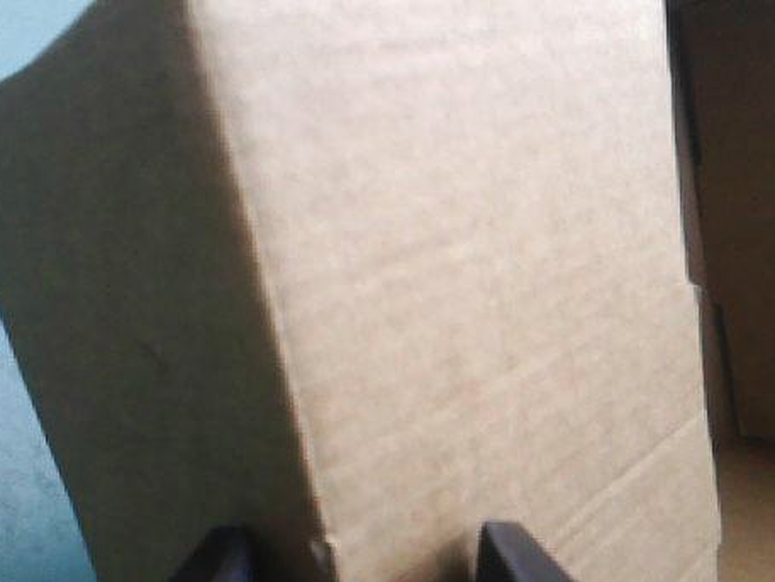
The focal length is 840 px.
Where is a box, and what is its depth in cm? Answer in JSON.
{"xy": [336, 263], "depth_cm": 10.5}
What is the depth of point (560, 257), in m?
0.14
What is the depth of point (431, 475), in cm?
12.0
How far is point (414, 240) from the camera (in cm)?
11.6
